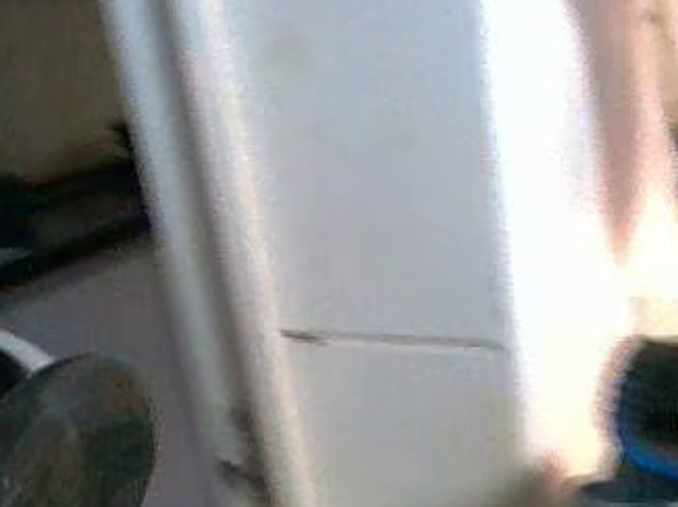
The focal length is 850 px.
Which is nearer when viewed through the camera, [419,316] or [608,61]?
[419,316]

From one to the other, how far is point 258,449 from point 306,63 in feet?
0.691

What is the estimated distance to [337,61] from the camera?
1.182 ft

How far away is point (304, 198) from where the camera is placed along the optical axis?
1.292 ft

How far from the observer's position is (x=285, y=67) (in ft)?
1.224

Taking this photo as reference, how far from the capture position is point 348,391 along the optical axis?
42.4 cm

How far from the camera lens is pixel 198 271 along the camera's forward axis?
42.7 centimetres

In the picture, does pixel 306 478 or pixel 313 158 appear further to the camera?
pixel 306 478

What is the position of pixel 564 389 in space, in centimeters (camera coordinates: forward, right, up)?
(41.6, 11.3, -6.9)

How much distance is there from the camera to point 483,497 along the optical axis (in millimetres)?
403

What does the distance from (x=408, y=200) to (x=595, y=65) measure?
148mm

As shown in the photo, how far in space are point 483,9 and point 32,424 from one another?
286 mm

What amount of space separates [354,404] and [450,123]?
0.511 ft

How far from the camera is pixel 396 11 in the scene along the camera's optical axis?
0.341 metres

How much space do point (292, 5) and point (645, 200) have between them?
301 millimetres

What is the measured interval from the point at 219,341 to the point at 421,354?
111 millimetres

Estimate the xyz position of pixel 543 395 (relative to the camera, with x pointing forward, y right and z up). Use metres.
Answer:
(0.393, 0.097, -0.068)

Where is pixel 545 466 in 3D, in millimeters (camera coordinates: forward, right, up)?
(392, 99, -102)

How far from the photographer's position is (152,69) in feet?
1.284

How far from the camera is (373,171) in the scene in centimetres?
37.1
